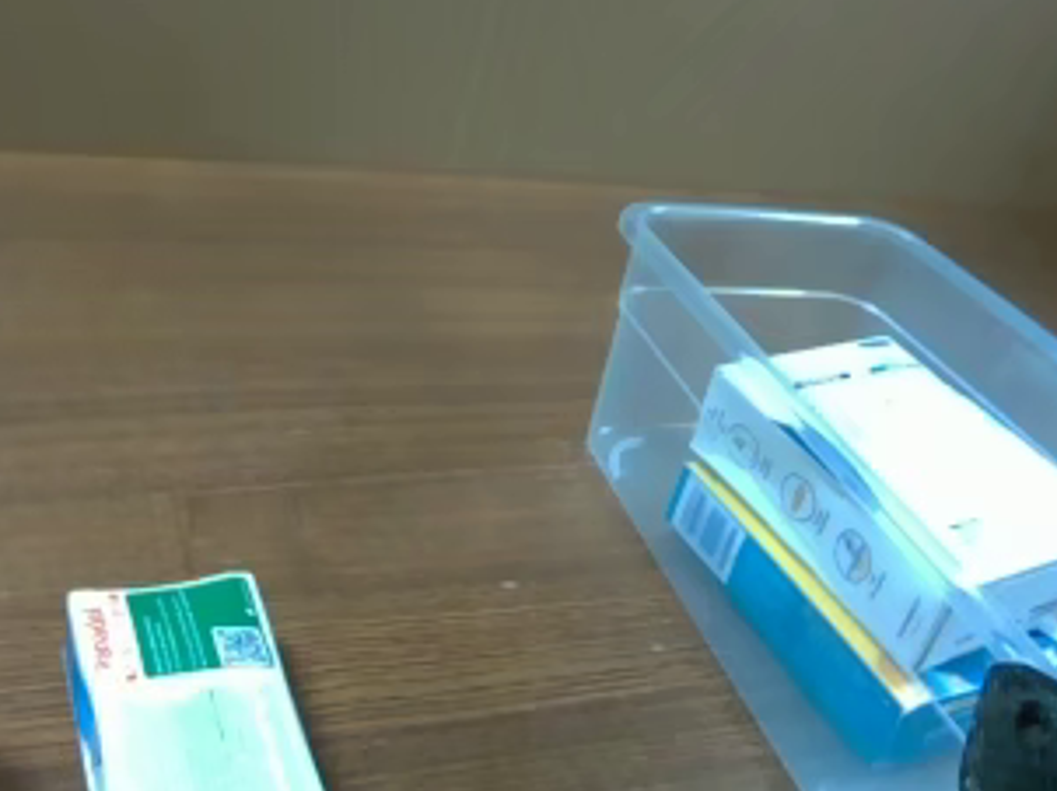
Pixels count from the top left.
| sensor-to-box at (x=894, y=484) distance | 331 mm. |
| the box at (x=894, y=484) grip opening | 117 mm. |
